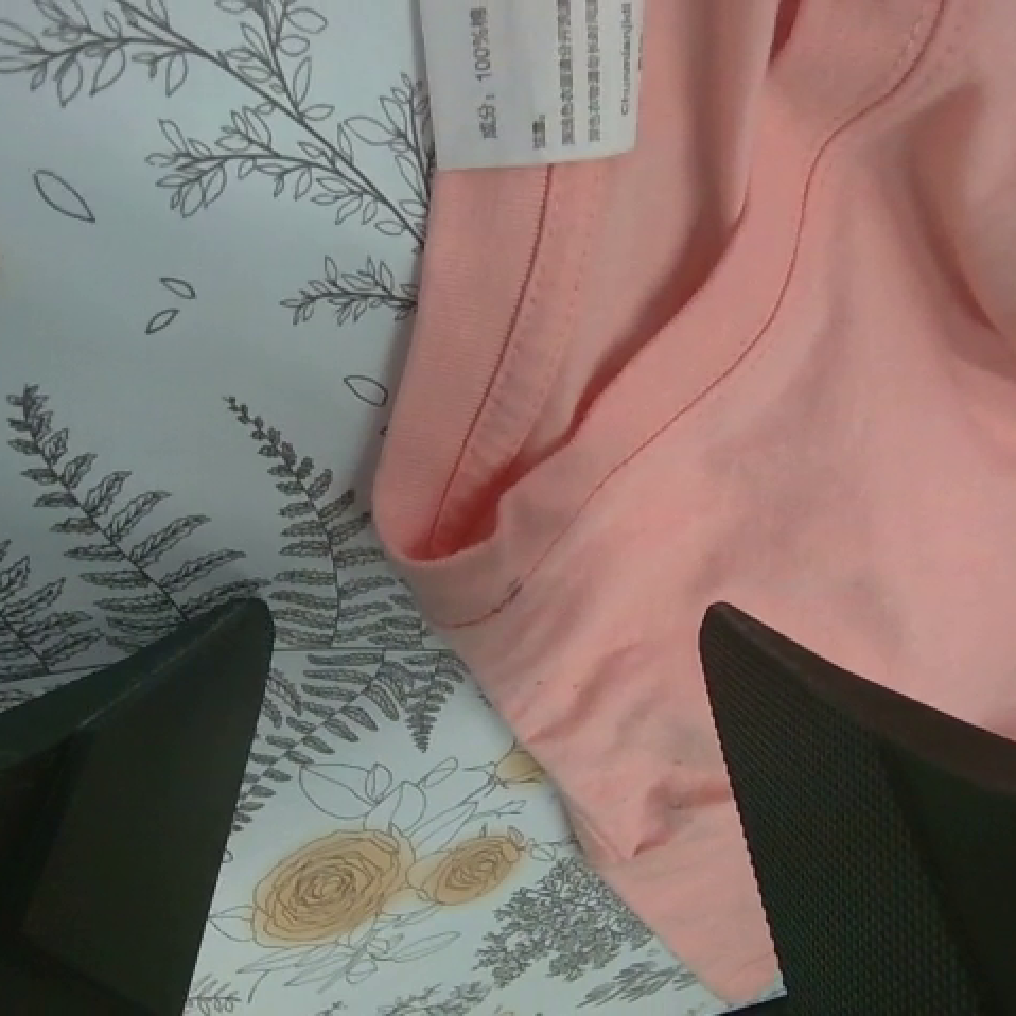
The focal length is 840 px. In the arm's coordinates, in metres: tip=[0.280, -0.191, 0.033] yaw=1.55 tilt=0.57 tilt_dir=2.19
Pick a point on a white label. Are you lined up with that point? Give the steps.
White label: pixel (535, 73)
Spot straight below the gripper: (461, 594)
Gap right in the picture ≈ 0.016 m
Gap up in the picture ≈ 0.085 m
Picture right, in the arm's axes = (cos(yaw), sin(yaw)) = (cos(1.55), sin(1.55)) = (0.021, 1.000)
Picture up, in the arm's axes = (-sin(yaw), cos(yaw)) = (-1.000, 0.021)
Move = gap right × picture right + gap up × picture up = 0.016 × (0.021, 1.000) + 0.085 × (-1.000, 0.021) = (-0.085, 0.018) m
Target = tip + move = (0.280, -0.191) + (-0.085, 0.018) = (0.195, -0.173) m
Distance to move = √((-0.085)² + 0.018²) = 0.087 m
Lined up (within 0.02 m)? 0.087 ≥ 0.02, so no
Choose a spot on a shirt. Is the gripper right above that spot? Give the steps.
Shirt: pixel (843, 359)
Spot straight below the gripper: (461, 594)
Gap right in the picture ≈ 0.089 m
Gap up in the picture ≈ 0.031 m
Picture right, in the arm's axes = (cos(yaw), sin(yaw)) = (cos(1.55), sin(1.55)) = (0.021, 1.000)
Picture up, in the arm's axes = (-sin(yaw), cos(yaw)) = (-1.000, 0.021)
Move = gap right × picture right + gap up × picture up = 0.089 × (0.021, 1.000) + 0.031 × (-1.000, 0.021) = (-0.029, 0.090) m
Target = tip + move = (0.280, -0.191) + (-0.029, 0.090) = (0.251, -0.101) m
Distance to move = √((-0.029)² + 0.090²) = 0.095 m
Lined up (within 0.02 m)? 0.095 ≥ 0.02, so no
